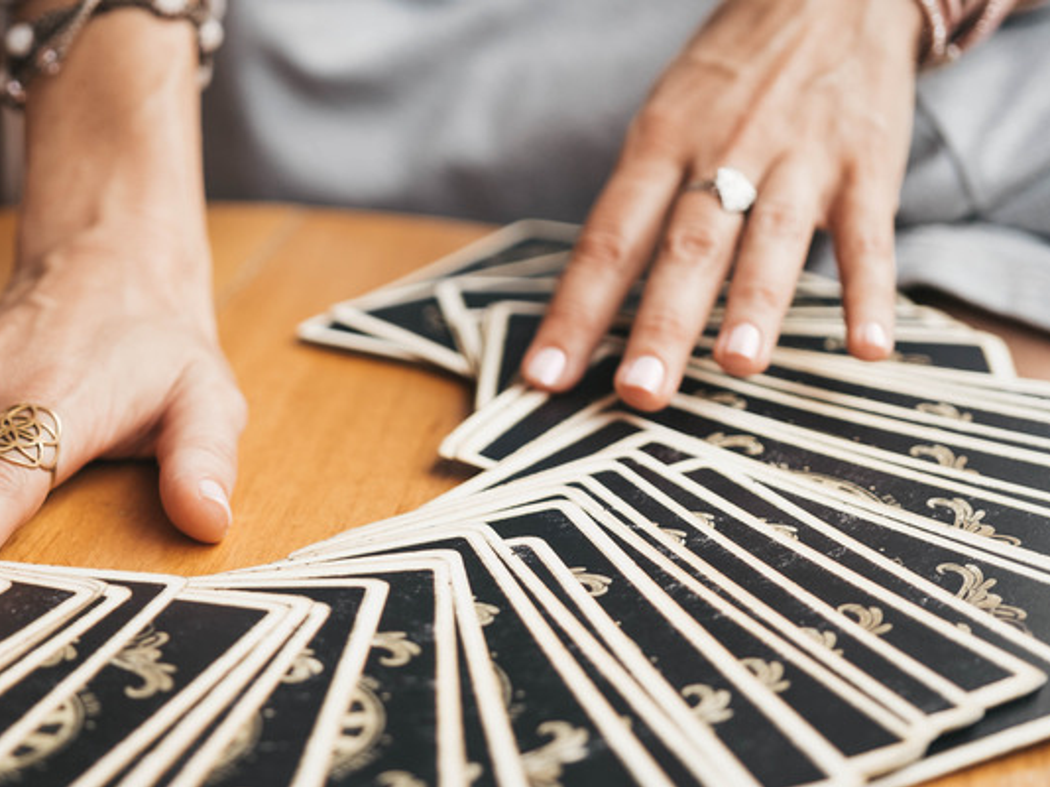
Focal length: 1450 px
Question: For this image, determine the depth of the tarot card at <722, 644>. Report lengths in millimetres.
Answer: 296 millimetres

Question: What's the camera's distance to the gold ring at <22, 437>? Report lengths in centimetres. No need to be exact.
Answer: 36 centimetres

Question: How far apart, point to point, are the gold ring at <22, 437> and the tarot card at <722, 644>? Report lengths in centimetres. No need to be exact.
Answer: 17 centimetres

